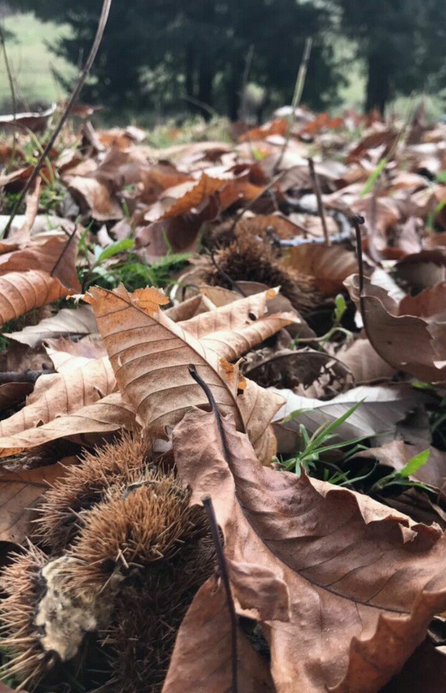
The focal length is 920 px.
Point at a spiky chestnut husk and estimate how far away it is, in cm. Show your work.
Position in the image: (88, 489)
Opposite edges: (34, 540), (142, 437)
Size in pixels = sqrt((142 - 34)^2 + (540 - 437)^2) = 149 px
Physical size: about 5.2 cm
Depth = focal length * physical size / size in pixels = 920 * 5.2 / 149 = 32.1 cm
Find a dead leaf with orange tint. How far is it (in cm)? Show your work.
Position in the image: (173, 353)
Opposite edges: (90, 301), (279, 403)
Size in pixels = sqrt((279 - 90)^2 + (403 - 301)^2) = 215 px
Physical size: about 7.9 cm
Depth = focal length * physical size / size in pixels = 920 * 7.9 / 215 = 33.8 cm
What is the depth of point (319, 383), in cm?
41.6
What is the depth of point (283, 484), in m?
0.330
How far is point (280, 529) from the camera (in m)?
0.319
